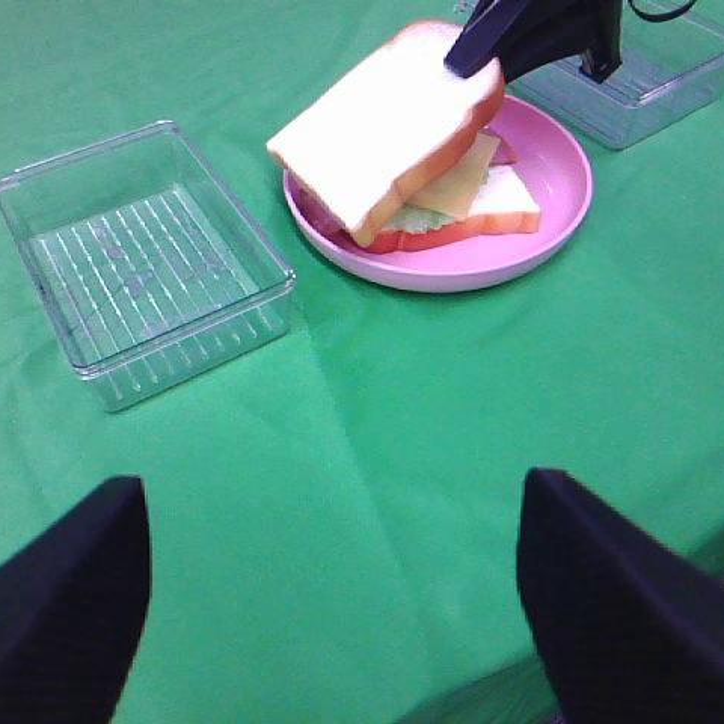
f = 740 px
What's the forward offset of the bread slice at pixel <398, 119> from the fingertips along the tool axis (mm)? That'd be 362 mm.
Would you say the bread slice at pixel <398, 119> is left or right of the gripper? Right, no doubt.
